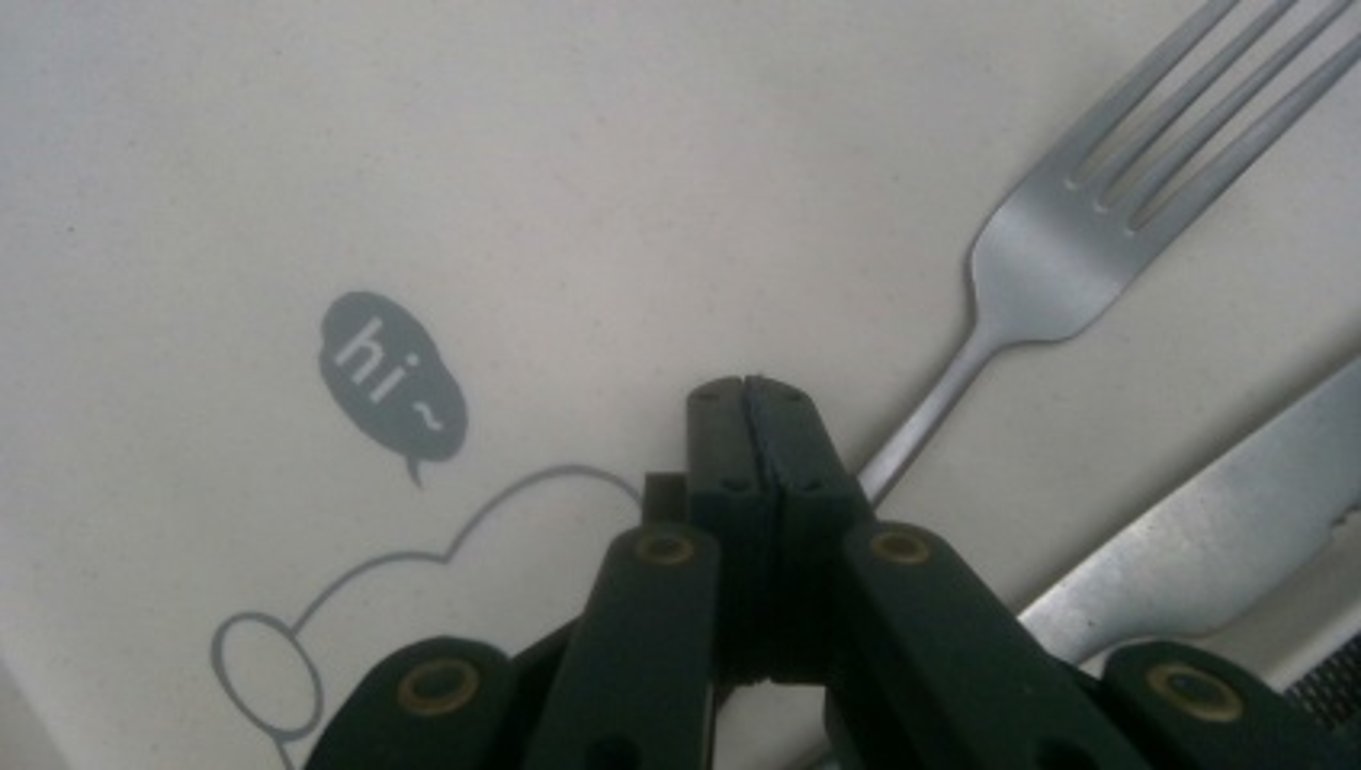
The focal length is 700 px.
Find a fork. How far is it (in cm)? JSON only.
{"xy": [1099, 210], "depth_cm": 11.4}
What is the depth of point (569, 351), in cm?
11.4
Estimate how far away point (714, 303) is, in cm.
11.4
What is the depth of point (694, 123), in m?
0.117
